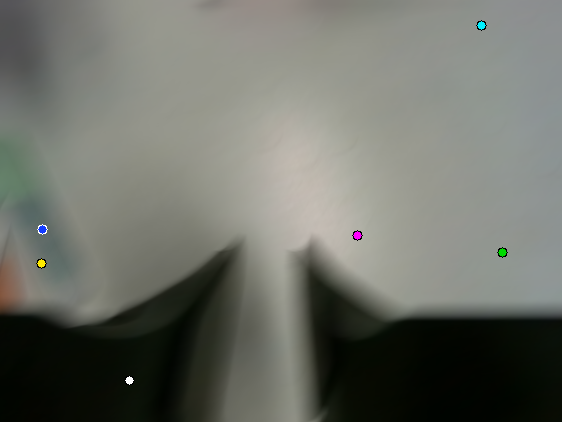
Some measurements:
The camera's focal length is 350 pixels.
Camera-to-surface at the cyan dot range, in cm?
26.2 centimetres
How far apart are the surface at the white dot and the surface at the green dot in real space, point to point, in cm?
27.2 centimetres
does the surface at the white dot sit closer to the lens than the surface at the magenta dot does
yes
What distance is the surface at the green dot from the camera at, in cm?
25.2 centimetres
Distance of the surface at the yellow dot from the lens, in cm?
22.1 centimetres
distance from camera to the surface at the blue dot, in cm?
21.8 centimetres
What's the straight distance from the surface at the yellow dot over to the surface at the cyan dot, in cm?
35.5 centimetres
